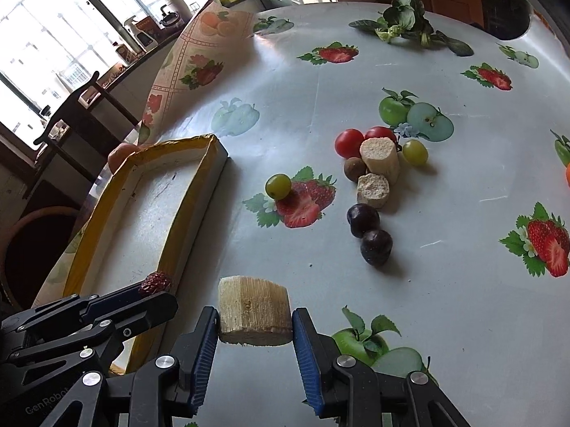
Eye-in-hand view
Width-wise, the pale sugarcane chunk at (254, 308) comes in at 34 millimeters.
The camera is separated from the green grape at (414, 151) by 187 millimeters.
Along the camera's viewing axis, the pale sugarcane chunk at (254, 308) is 113 millimeters out.
